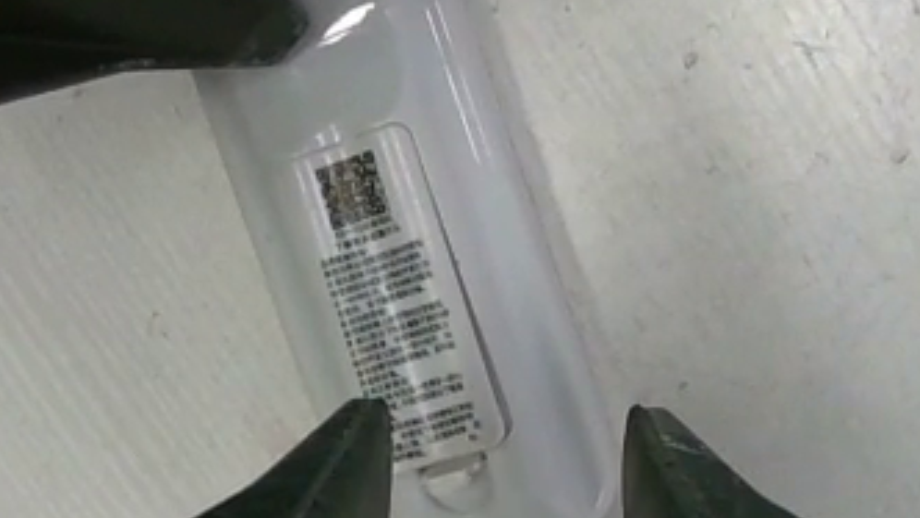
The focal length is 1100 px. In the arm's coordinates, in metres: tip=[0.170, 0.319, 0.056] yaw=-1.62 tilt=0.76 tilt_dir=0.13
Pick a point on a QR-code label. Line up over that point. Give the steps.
QR-code label: at (353, 192)
Going straight down, the gripper lands at: (541, 378)
Error right in the picture ≈ -0.032 m
Error up in the picture ≈ 0.031 m
Picture right, in the arm's axes = (cos(yaw), sin(yaw)) = (cos(-1.62), sin(-1.62)) = (-0.049, -0.999)
Picture up, in the arm's axes = (-sin(yaw), cos(yaw)) = (0.999, -0.049)
Move = error right × picture right + error up × picture up = -0.032 × (-0.049, -0.999) + 0.031 × (0.999, -0.049) = (0.033, 0.030) m
Target = tip + move = (0.170, 0.319) + (0.033, 0.030) = (0.203, 0.349) m
Distance to move = √(0.033² + 0.030²) = 0.045 m
Already lined up (within 0.02 m)? 0.045 ≥ 0.02, so no
